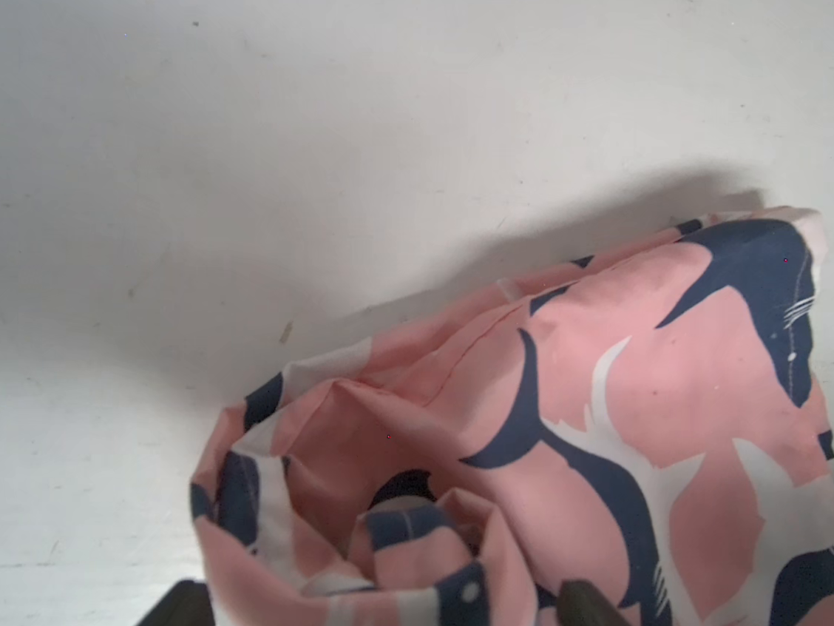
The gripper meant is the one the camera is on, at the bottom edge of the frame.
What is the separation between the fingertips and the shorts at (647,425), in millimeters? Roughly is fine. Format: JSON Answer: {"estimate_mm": 136}
